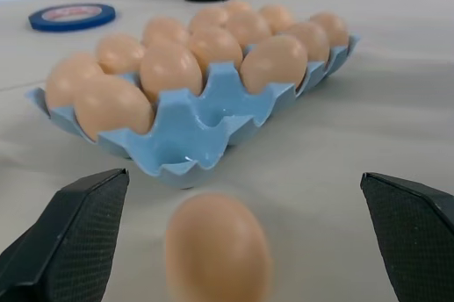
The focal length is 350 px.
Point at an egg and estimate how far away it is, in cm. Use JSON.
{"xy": [219, 264], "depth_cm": 11.7}
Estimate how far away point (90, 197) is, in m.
0.075
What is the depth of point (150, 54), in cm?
22.6
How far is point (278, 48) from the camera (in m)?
0.229
